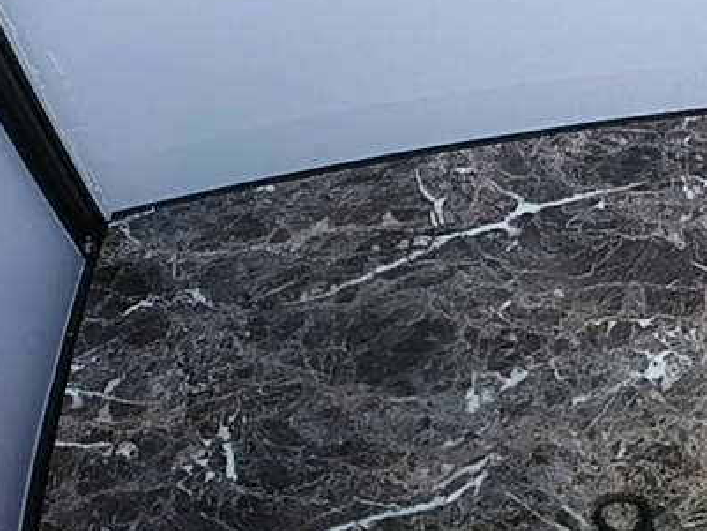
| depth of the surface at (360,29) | 18.2 in. |
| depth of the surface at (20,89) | 18.0 in. |
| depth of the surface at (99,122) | 19.7 in. |
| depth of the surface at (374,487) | 12.5 in. |
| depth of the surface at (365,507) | 12.3 in. |
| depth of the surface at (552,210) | 17.2 in. |
